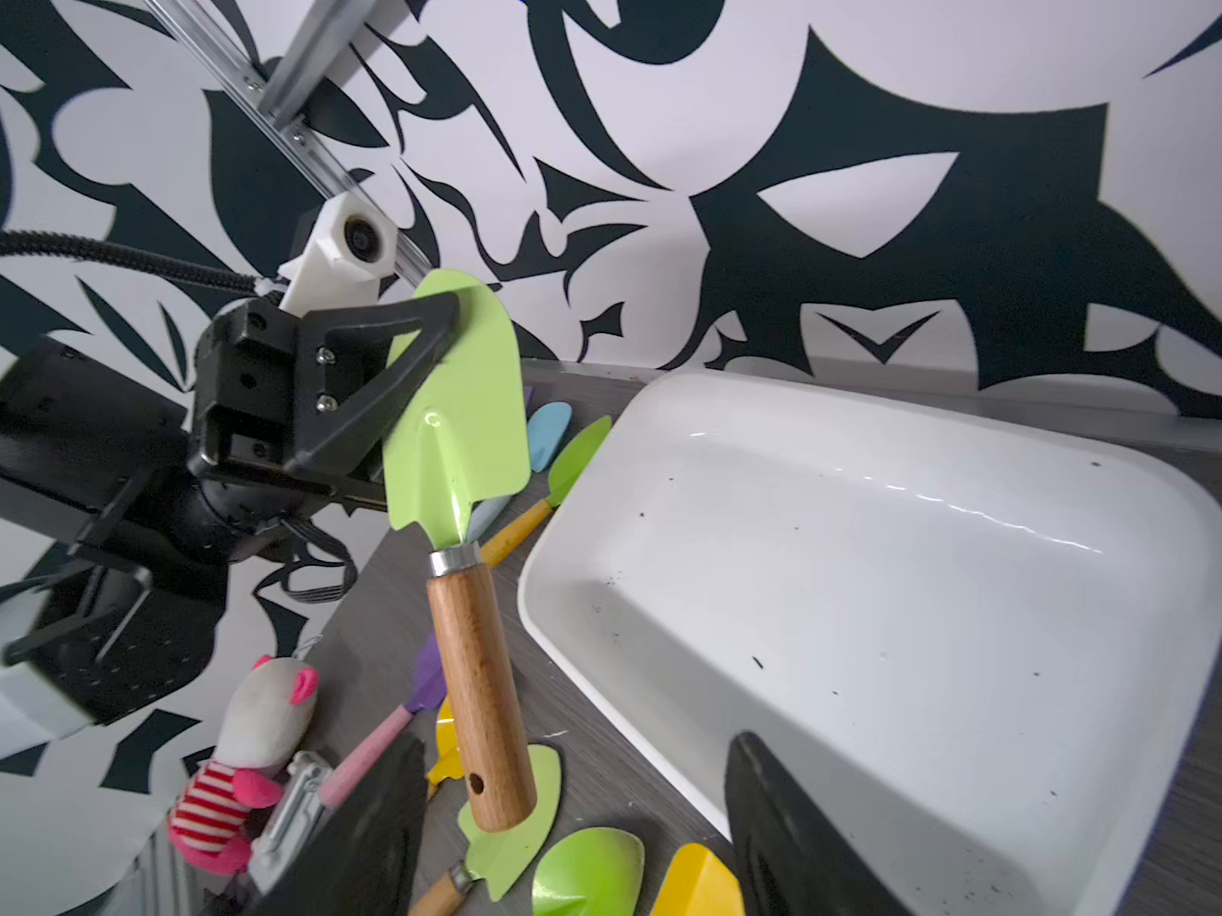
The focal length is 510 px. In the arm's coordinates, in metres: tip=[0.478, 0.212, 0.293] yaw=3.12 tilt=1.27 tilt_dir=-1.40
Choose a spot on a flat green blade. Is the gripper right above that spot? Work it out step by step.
Flat green blade: at (463, 396)
Going straight down, the gripper lands at: (865, 900)
Offset right in the image: about -0.043 m
Offset up in the image: about 0.110 m
Image right, in the arm's axes = (cos(yaw), sin(yaw)) = (cos(3.12), sin(3.12)) = (-1.000, 0.022)
Image up, in the arm's axes = (-sin(yaw), cos(yaw)) = (-0.022, -1.000)
Move = offset right * image right + offset up * image up = -0.043 * (-1.000, 0.022) + 0.110 * (-0.022, -1.000) = (0.041, -0.111) m
Goal = tip + move = (0.478, 0.212) + (0.041, -0.111) = (0.519, 0.101) m
Length of the move = sqrt(0.041^2 + (-0.111)^2) = 0.118 m
Lined up (within 0.02 m)? 0.118 >= 0.02, so no
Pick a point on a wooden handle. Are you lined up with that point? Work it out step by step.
Wooden handle: at (480, 697)
Going straight down, the gripper lands at: (865, 900)
Offset right in the image: about -0.061 m
Offset up in the image: about 0.032 m
Image right, in the arm's axes = (cos(yaw), sin(yaw)) = (cos(3.12), sin(3.12)) = (-1.000, 0.022)
Image up, in the arm's axes = (-sin(yaw), cos(yaw)) = (-0.022, -1.000)
Move = offset right * image right + offset up * image up = -0.061 * (-1.000, 0.022) + 0.032 * (-0.022, -1.000) = (0.060, -0.033) m
Goal = tip + move = (0.478, 0.212) + (0.060, -0.033) = (0.538, 0.179) m
Length of the move = sqrt(0.060^2 + (-0.033)^2) = 0.068 m
Lined up (within 0.02 m)? 0.068 >= 0.02, so no
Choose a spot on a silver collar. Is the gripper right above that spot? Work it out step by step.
Silver collar: at (455, 562)
Going straight down, the gripper lands at: (865, 900)
Offset right in the image: about -0.059 m
Offset up in the image: about 0.066 m
Image right, in the arm's axes = (cos(yaw), sin(yaw)) = (cos(3.12), sin(3.12)) = (-1.000, 0.022)
Image up, in the arm's axes = (-sin(yaw), cos(yaw)) = (-0.022, -1.000)
Move = offset right * image right + offset up * image up = -0.059 * (-1.000, 0.022) + 0.066 * (-0.022, -1.000) = (0.058, -0.067) m
Goal = tip + move = (0.478, 0.212) + (0.058, -0.067) = (0.536, 0.145) m
Length of the move = sqrt(0.058^2 + (-0.067)^2) = 0.089 m
Lined up (within 0.02 m)? 0.089 >= 0.02, so no
